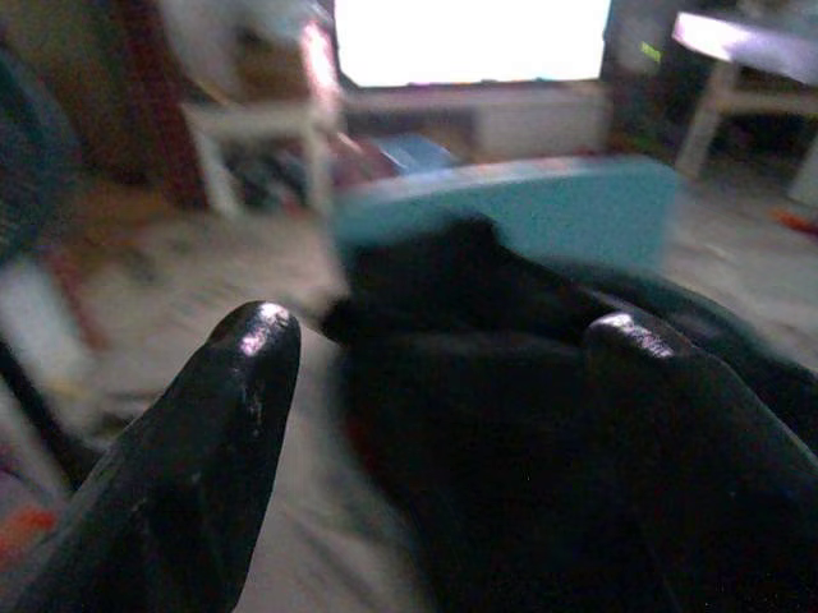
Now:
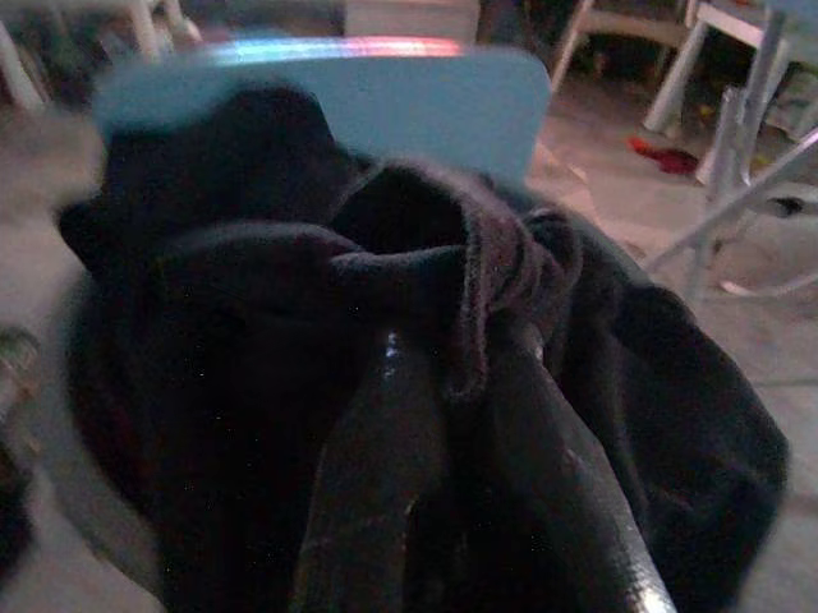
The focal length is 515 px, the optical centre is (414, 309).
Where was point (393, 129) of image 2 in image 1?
[560, 227]
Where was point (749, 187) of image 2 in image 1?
out of view
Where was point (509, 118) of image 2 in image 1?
[661, 212]
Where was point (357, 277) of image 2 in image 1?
moved
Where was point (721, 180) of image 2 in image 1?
out of view
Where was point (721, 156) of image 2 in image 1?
out of view
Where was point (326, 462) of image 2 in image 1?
on the gripper
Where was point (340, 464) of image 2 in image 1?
on the gripper
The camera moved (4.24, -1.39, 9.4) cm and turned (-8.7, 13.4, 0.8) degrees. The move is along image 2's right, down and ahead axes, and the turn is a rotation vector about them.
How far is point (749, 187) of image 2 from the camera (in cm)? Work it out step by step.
Same point in image 1: out of view, so can't triangulate
Estimated depth ≈ 62.9 cm
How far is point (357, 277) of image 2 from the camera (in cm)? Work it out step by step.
Same point in image 1: it moved, so can't triangulate
Estimated depth ≈ 8.5 cm
